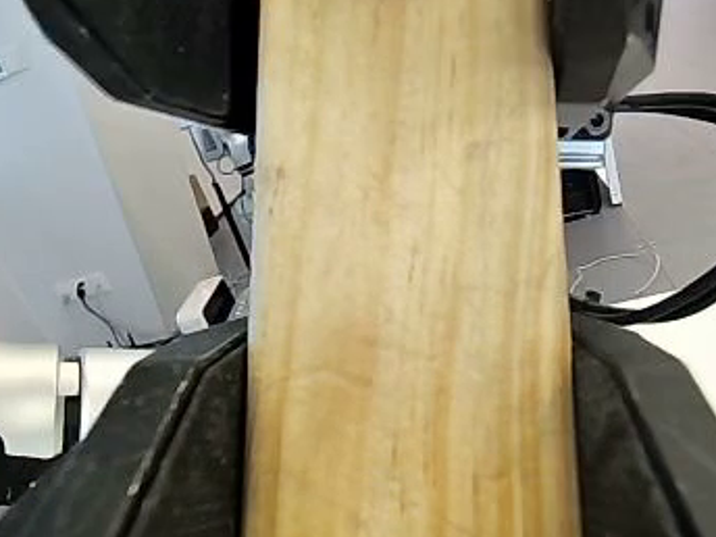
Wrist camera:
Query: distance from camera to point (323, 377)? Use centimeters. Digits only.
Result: 8.0
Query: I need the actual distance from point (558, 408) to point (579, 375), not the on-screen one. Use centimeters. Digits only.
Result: 0.5
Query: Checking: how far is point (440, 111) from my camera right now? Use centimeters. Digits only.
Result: 8.5
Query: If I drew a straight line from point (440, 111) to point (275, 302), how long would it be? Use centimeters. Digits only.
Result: 3.4
